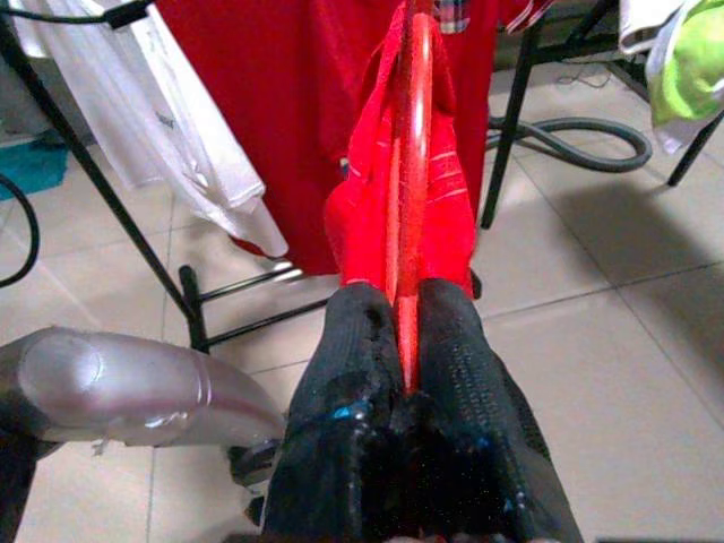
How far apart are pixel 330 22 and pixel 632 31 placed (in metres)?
0.377

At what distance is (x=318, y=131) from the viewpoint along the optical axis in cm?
72.7

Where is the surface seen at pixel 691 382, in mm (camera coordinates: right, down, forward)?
(655, 231, 884)

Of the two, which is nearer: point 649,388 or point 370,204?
point 370,204

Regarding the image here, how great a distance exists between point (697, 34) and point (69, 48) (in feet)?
2.433

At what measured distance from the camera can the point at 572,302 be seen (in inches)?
40.05

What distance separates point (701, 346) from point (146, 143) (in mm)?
1123

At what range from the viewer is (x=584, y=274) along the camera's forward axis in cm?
106.0

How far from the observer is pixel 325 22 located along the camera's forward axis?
61.1 centimetres

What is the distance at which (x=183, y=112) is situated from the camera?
2.053ft

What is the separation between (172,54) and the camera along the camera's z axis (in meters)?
0.577

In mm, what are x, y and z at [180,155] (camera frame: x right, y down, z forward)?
(-291, -178, 716)

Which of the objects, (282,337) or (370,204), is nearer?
(370,204)

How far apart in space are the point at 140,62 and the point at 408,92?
651 mm

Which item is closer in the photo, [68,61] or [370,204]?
[370,204]

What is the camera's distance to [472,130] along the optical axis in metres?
0.812

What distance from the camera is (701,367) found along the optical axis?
901 millimetres
